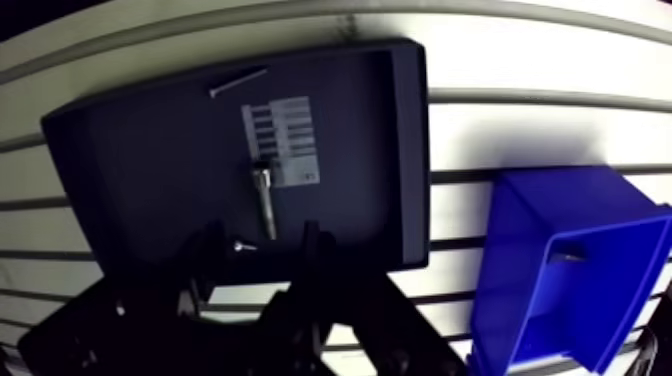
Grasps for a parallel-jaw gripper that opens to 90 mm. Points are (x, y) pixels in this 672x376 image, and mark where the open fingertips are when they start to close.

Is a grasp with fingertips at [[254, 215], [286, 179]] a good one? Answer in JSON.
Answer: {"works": false, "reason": "slips"}

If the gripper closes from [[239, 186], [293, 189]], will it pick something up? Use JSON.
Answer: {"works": true}

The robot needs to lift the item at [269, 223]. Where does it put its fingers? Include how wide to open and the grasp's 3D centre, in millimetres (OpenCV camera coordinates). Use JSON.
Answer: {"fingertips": [[243, 200], [296, 195]], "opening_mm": 31, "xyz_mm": [-35, 0, 217]}

